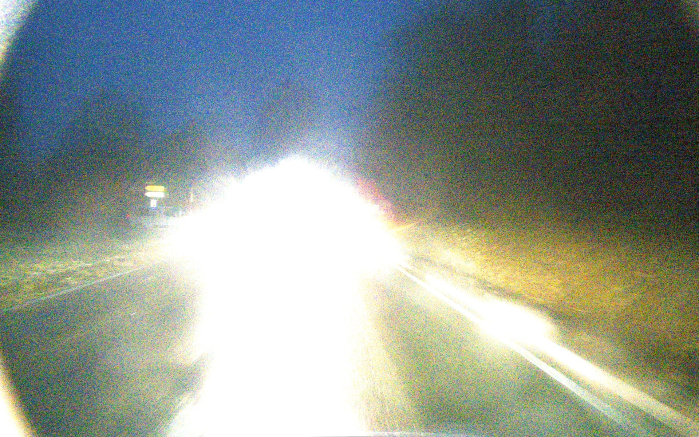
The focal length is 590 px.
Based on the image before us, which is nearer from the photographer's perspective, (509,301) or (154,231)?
(509,301)

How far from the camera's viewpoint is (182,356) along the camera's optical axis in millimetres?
6418

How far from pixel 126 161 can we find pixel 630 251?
27190mm

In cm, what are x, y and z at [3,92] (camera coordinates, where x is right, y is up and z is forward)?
(-1291, 428, 2157)

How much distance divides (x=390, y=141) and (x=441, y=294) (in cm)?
4196

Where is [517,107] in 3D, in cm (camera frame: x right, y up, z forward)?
(678, 426, 2457)

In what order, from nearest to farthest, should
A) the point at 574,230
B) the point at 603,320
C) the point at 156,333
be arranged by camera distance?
the point at 156,333 < the point at 603,320 < the point at 574,230

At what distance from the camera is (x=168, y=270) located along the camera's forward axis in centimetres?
1513

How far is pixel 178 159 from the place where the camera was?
1264 inches

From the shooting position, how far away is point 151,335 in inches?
290

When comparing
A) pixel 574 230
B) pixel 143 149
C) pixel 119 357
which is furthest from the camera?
pixel 143 149

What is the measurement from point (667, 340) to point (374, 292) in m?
5.70

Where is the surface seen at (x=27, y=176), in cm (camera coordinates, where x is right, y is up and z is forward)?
(-1217, 136, 2180)

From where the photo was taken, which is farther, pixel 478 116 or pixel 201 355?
pixel 478 116

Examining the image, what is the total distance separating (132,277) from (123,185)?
1986cm

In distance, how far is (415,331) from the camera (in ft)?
26.5

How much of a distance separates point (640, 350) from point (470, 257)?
1086 centimetres

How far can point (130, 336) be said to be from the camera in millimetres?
7167

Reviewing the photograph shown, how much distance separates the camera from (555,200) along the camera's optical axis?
17572 mm

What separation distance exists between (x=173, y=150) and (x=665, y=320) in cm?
2846

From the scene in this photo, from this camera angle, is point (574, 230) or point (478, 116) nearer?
point (574, 230)

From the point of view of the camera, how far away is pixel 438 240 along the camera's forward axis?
77.0 ft

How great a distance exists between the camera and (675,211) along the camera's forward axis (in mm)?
10813
